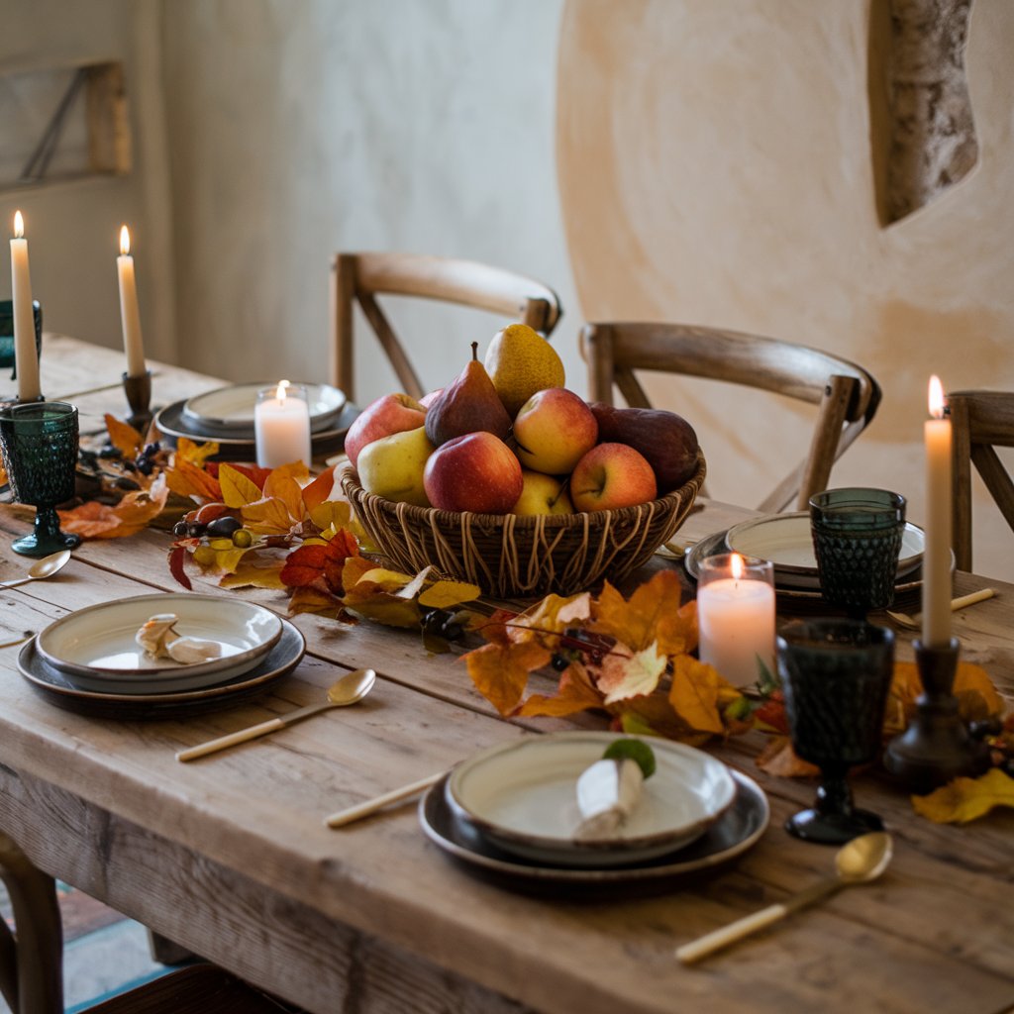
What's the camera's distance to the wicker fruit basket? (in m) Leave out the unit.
2.12

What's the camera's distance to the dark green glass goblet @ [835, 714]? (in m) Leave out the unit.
1.64

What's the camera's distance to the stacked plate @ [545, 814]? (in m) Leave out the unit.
1.69

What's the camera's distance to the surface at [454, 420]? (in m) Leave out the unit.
2.18

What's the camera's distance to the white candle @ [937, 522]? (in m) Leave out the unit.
1.67

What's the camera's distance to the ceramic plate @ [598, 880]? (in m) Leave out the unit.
1.58

